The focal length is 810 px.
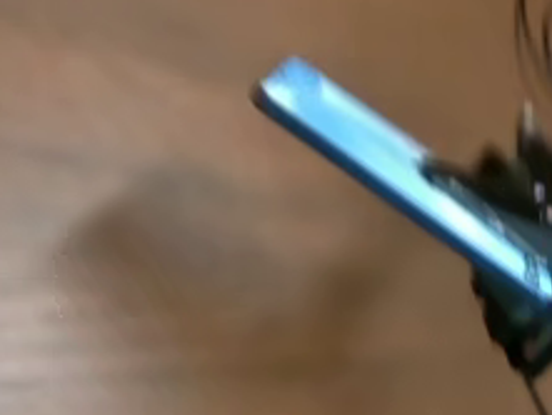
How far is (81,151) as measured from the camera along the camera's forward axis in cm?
51.9

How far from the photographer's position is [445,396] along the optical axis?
60.9 centimetres

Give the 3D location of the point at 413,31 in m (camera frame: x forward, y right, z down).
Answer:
(0.694, 0.115, -0.149)

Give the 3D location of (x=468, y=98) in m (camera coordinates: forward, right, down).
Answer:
(0.704, 0.163, -0.093)

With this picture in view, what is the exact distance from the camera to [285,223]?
1.905 ft

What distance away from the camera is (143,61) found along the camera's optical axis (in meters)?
0.560

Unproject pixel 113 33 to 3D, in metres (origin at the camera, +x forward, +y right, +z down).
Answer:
(0.554, -0.112, -0.119)

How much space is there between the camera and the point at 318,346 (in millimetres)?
567

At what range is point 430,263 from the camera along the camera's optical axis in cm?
63.6

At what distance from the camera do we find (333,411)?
0.559 meters

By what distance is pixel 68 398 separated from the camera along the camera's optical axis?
47.5cm

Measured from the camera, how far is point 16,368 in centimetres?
46.5
